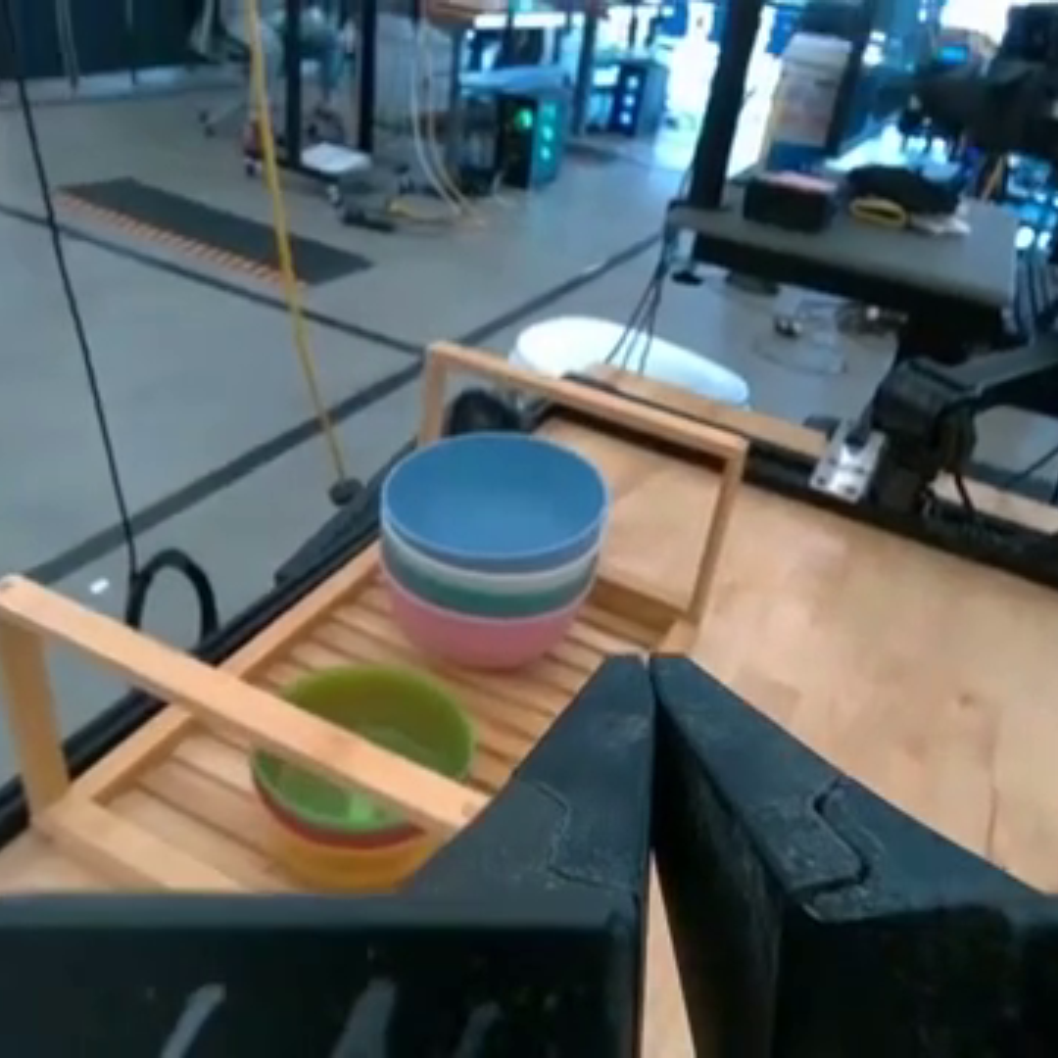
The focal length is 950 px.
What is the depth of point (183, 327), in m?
3.096
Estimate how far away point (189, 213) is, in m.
3.932
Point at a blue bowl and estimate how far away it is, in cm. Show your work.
Position in the image: (492, 501)
Opposite edges: (383, 502), (606, 502)
Span in pixels = 606 - 383 = 223 px
True span ≈ 15.0 cm
Distance = focal length * true span / span in pixels = 950 * 15.0 / 223 = 63.9 cm
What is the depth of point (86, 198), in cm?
394.6
